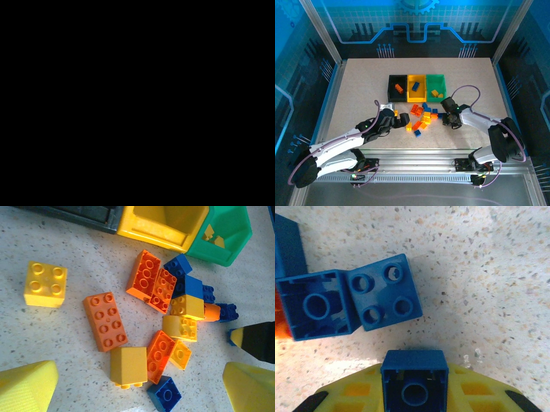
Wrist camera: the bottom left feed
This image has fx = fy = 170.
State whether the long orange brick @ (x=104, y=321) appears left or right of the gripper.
Left
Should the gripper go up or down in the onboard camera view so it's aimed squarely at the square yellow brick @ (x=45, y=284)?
Up
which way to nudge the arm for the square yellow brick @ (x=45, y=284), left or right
Left
